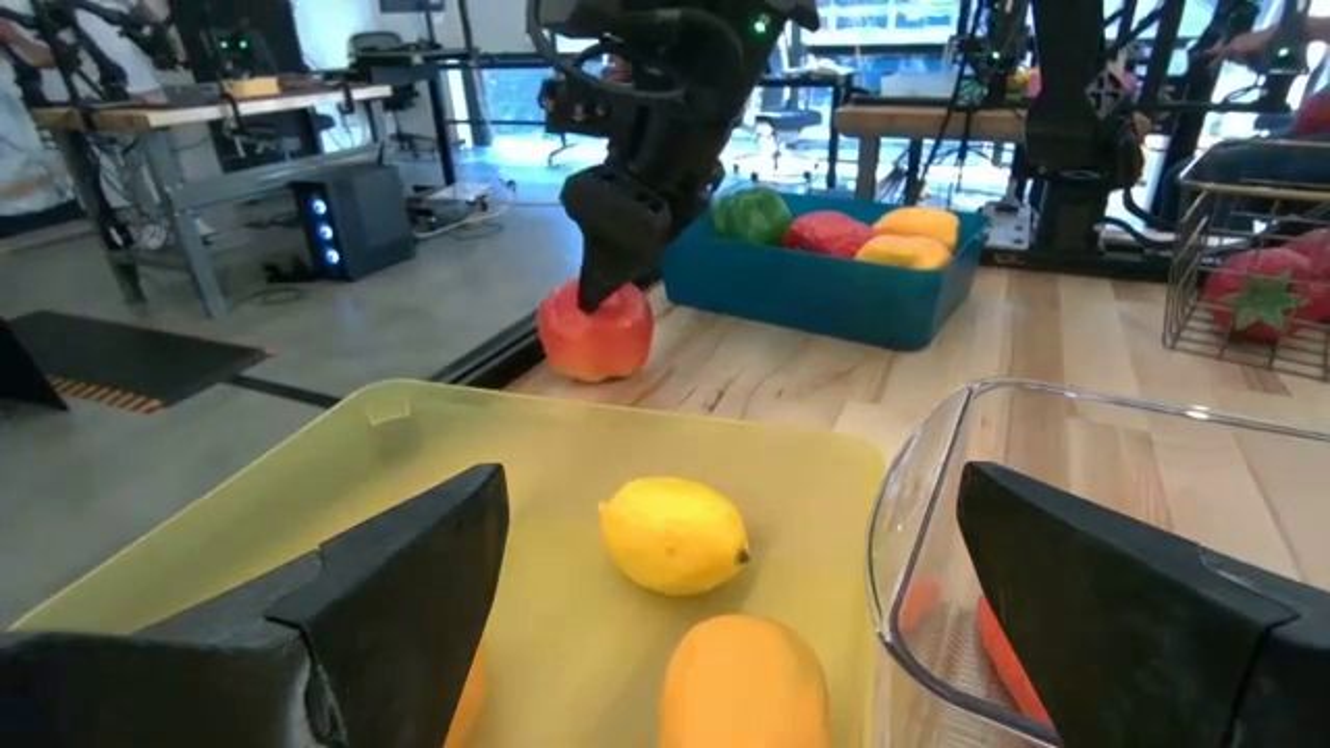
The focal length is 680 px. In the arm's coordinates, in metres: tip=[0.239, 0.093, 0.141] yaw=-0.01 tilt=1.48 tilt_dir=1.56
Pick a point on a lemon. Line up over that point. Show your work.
Lemon: at (676, 535)
Going straight down, the gripper lands: below the image
Offset right in the image: about -0.011 m
Offset up in the image: about 0.130 m
Image right, in the arm's axes = (cos(yaw), sin(yaw)) = (cos(-0.01), sin(-0.01)) = (1.000, -0.010)
Image up, in the arm's axes = (-sin(yaw), cos(yaw)) = (0.010, 1.000)
Move = offset right * image right + offset up * image up = -0.011 * (1.000, -0.010) + 0.130 * (0.010, 1.000) = (-0.010, 0.130) m
New position = tip + move = (0.239, 0.093) + (-0.010, 0.130) = (0.229, 0.223) m
Distance to move = sqrt((-0.010)^2 + 0.130^2) = 0.130 m
Lined up before moving (within 0.02 m)? 0.130 >= 0.02, so no
